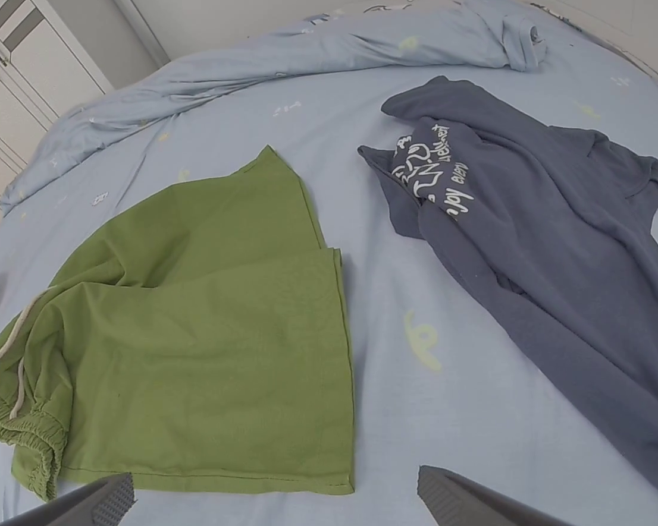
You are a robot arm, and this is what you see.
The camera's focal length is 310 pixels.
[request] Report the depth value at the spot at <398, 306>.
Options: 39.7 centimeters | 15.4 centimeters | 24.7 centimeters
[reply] 24.7 centimeters
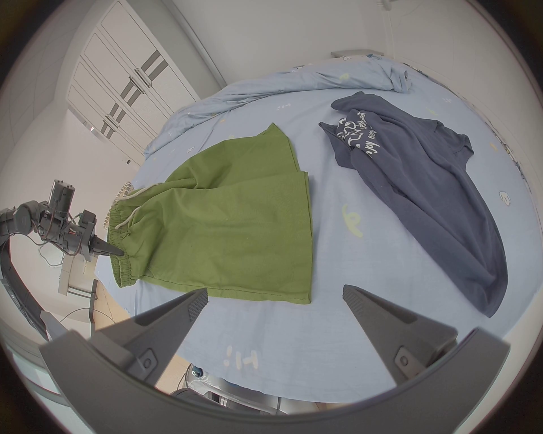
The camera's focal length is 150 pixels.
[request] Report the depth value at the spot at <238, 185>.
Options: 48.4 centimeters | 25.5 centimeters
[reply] 25.5 centimeters
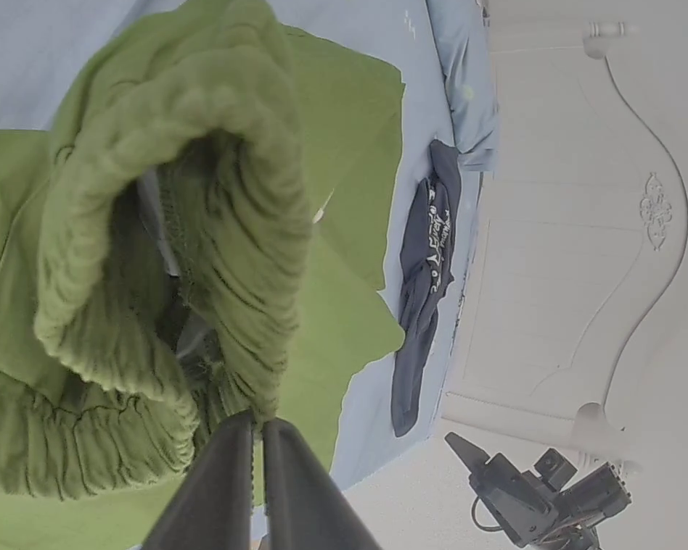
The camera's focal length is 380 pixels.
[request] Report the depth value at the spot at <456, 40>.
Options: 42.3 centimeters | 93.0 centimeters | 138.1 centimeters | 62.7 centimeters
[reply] 62.7 centimeters
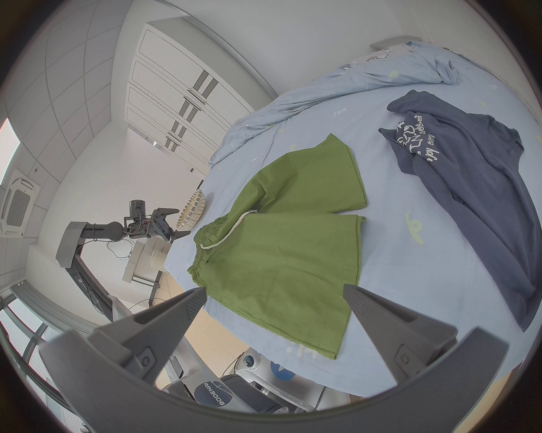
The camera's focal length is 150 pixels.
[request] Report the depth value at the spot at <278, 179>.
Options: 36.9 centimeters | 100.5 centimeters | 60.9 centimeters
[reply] 36.9 centimeters
